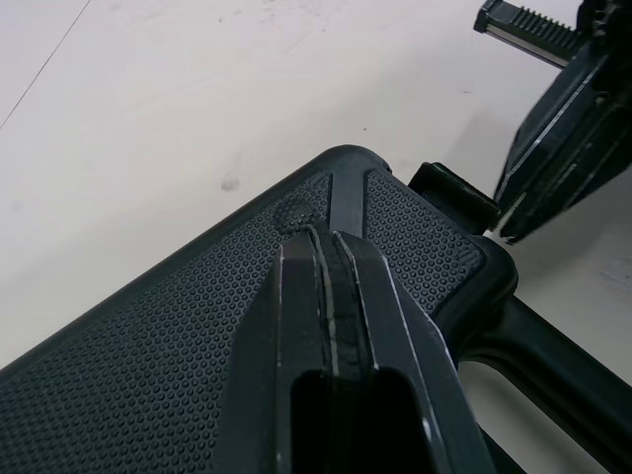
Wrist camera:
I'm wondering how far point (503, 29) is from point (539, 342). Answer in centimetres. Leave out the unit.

12.2

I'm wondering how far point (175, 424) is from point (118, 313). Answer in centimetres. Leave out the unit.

3.6

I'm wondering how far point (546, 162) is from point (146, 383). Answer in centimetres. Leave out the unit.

13.2

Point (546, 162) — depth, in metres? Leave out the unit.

0.120

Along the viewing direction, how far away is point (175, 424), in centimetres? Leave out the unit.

8.9

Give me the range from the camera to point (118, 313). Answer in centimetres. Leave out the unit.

10.6

